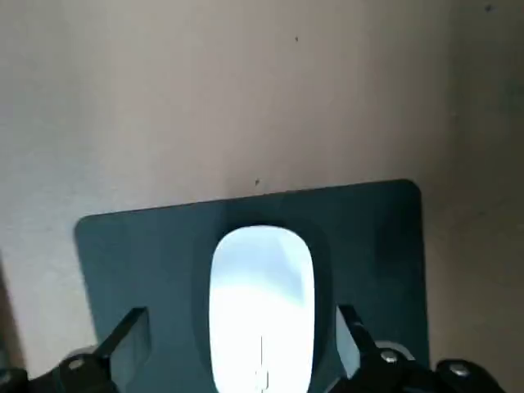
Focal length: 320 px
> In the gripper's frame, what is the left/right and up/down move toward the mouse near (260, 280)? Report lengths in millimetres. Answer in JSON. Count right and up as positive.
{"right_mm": 7, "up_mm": 7}
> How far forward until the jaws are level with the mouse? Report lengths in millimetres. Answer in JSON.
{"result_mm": 19}
